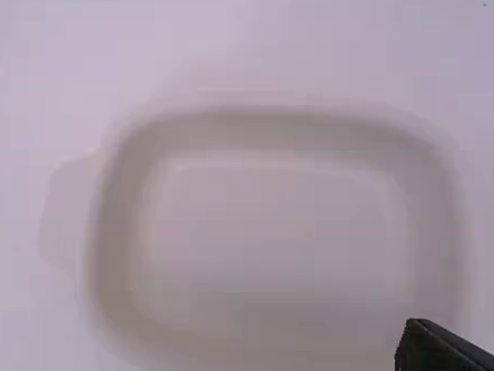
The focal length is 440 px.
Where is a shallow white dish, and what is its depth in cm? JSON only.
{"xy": [273, 233], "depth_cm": 25.2}
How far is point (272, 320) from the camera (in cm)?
23.8
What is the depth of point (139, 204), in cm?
26.1
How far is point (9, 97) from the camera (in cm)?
30.5
